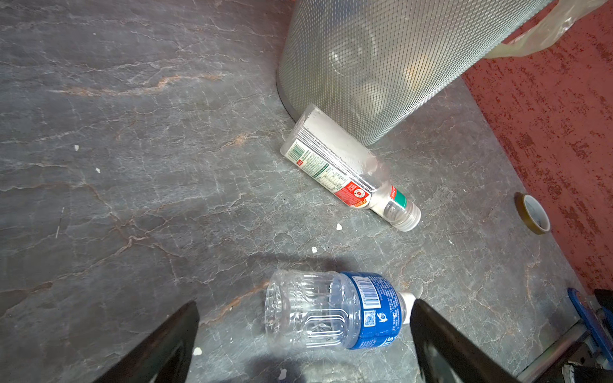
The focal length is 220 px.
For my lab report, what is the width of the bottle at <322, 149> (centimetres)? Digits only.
6.9

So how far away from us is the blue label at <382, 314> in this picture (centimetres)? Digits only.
19.3

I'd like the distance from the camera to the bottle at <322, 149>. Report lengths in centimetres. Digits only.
24.9

